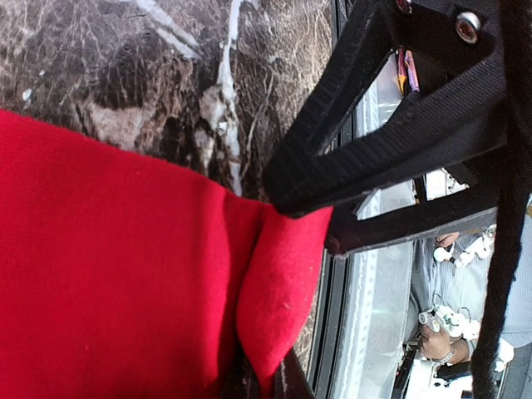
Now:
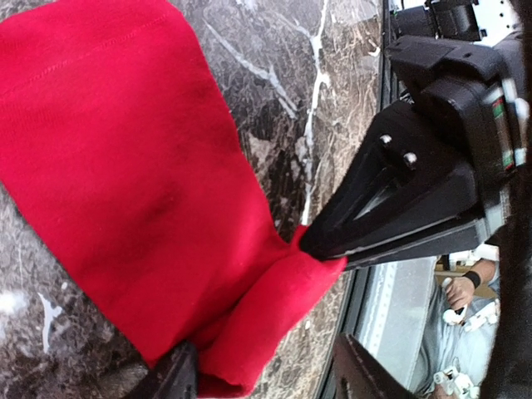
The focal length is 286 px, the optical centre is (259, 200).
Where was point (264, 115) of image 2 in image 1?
[125, 62]
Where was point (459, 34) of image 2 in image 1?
out of view
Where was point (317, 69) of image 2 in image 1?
out of view
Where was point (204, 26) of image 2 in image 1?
out of view
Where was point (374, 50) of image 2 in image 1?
out of view
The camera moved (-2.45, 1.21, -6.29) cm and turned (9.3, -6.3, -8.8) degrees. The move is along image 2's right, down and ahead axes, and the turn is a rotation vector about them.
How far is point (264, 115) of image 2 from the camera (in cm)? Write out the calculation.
Same point in image 1: (125, 62)
Lens distortion: too large to triangulate
Depth by eye ≈ 13.3 cm
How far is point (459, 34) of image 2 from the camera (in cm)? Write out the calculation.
Same point in image 1: out of view, so can't triangulate
Depth by eye ≈ 28.4 cm
